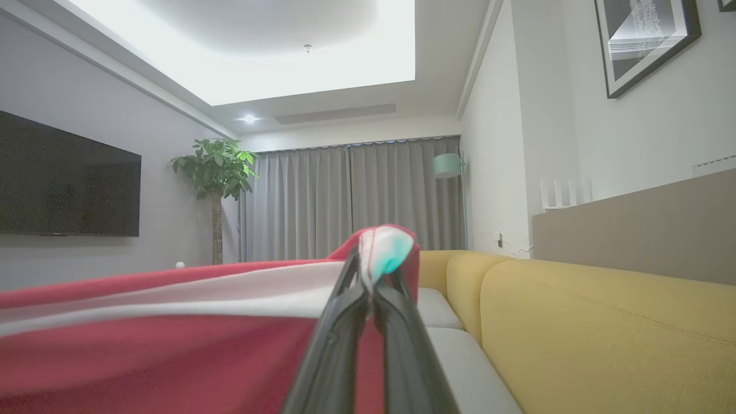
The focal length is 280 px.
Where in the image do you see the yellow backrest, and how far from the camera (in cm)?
(604, 334), 45.5 cm

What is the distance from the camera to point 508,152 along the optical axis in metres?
1.763

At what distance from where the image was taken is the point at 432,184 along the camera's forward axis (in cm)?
348.5

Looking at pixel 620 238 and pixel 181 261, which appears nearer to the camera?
pixel 620 238

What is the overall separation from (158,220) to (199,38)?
163.1cm

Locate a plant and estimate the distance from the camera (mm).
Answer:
[215, 172], 2992 mm

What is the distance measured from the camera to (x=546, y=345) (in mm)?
642

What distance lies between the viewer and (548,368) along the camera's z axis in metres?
0.621

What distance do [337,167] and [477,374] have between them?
318.5 cm

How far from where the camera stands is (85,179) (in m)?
1.934

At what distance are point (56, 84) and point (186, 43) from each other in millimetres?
954

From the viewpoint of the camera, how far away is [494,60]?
1.964 meters

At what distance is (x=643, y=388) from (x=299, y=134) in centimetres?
393.7

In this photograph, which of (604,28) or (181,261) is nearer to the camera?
(604,28)

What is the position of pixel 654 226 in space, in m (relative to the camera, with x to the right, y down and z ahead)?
(0.722, -0.010, 0.688)

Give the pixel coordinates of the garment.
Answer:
[172, 321]

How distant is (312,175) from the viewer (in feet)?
12.243

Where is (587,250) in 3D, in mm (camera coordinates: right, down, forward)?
(773, 73, 982)

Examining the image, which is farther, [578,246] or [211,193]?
[211,193]

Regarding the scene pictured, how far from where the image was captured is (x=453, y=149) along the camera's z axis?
3.478 meters
